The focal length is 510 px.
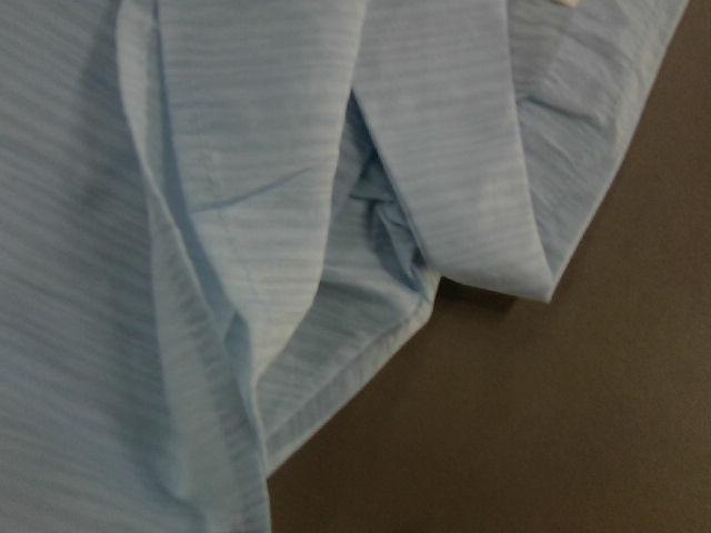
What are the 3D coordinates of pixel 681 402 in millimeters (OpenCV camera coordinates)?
(128, 55, 203)

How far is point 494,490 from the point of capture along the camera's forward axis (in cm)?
18.5

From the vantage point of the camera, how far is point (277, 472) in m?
0.165

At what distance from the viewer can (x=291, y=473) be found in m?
0.167

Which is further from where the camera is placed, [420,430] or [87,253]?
[420,430]

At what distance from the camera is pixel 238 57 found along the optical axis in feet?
0.490

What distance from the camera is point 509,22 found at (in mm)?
173

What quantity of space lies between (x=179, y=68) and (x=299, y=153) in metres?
0.042

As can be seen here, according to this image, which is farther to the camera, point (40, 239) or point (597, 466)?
point (597, 466)

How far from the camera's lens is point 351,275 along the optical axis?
0.525 ft

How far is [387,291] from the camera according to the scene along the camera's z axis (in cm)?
16.3

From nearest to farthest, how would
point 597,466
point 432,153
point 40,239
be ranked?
point 40,239 → point 432,153 → point 597,466

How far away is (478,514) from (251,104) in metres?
0.159

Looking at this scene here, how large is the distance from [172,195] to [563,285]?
137 mm

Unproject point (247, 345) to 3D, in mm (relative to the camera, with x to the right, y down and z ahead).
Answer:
(-32, 23, 148)

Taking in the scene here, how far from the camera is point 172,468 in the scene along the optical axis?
15.3 cm

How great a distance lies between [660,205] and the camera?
0.196 meters

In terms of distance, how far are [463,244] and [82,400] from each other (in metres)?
0.122

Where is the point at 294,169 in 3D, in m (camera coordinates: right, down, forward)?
(-0.018, -0.028, 0.149)

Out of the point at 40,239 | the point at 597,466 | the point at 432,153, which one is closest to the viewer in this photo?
the point at 40,239

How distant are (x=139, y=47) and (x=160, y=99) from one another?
0.60 inches

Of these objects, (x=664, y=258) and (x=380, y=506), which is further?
(x=664, y=258)

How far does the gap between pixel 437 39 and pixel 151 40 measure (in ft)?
0.287
